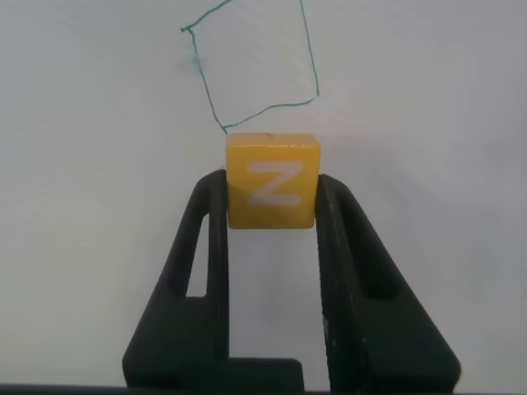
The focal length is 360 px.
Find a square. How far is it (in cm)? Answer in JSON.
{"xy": [256, 65], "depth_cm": 15.2}
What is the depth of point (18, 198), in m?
0.17
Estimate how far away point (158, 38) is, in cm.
14.6
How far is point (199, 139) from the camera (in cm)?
16.2
